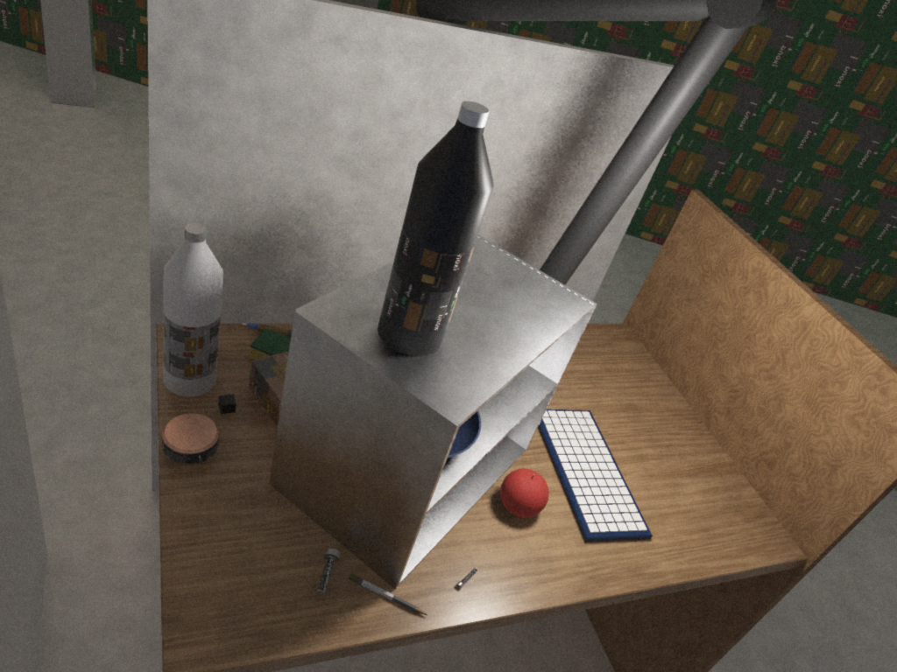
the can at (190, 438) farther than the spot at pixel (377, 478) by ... 15.4 cm
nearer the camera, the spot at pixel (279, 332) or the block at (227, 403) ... The block at (227, 403)
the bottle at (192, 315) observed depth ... 107.9 cm
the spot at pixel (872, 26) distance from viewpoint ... 312.2 cm
